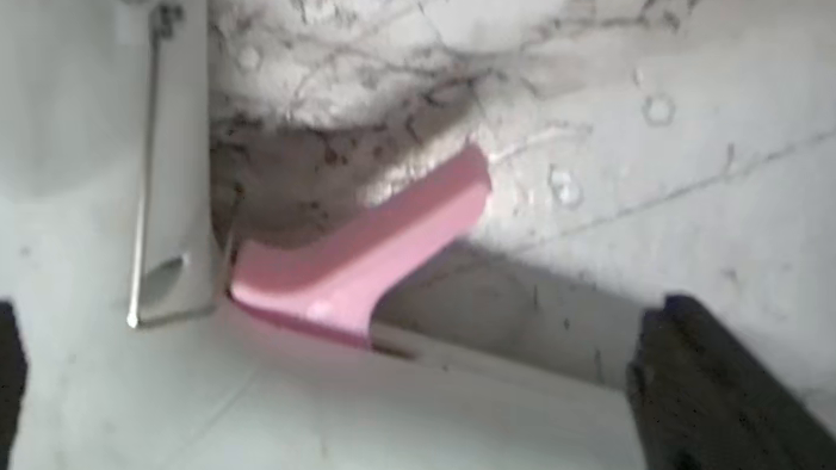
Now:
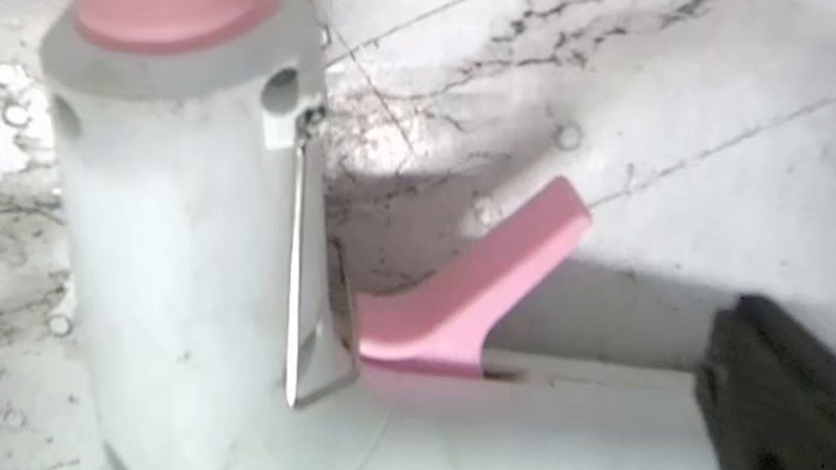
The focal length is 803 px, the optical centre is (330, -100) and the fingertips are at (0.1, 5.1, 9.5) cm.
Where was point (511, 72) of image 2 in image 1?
[593, 33]
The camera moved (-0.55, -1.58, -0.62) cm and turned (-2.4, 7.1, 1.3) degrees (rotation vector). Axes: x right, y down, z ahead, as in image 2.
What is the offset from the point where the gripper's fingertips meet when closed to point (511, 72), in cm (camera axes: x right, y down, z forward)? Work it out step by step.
Same point in image 1: (593, 33)
Lens distortion: small
With the camera's turn undone = (593, 33) rotated by (2.4, -7.1, -1.3) degrees = (488, -10)
Shift in y = -10 - 72 = -82 px
Pixels from centre = -10 - (-100) = 90 px
Depth = (focal length * move down - pixels from centre * move ahead) / shift = (803 * (-1.58) - 90 * (-0.62)) / (-82) = (-1268.74 - (-55.8)) / (-82) = -1212.94 / (-82) = 14.8 cm
Right of the camera ~ 3.3 cm
Down from the camera ~ 3.0 cm
From the fingertips = (right, down, depth) - fingertips = (3.3, 3.0, 14.8) - (0.1, 5.1, 9.5) = (3.2, -2.1, 5.3) cm
Between the fingers? no
